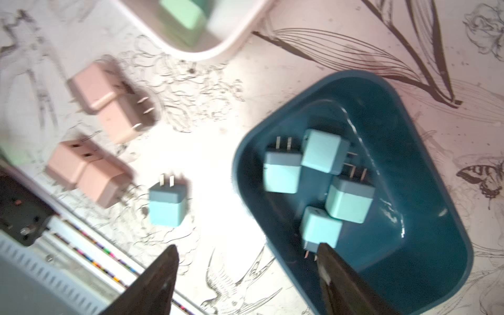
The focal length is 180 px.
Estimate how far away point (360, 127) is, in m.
0.215
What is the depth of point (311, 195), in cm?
23.5
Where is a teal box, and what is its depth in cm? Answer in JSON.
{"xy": [349, 200], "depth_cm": 20.7}
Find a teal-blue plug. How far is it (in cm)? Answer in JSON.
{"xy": [319, 227], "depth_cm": 21.5}
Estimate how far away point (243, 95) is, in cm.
21.7
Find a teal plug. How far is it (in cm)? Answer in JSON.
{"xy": [282, 162], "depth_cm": 20.0}
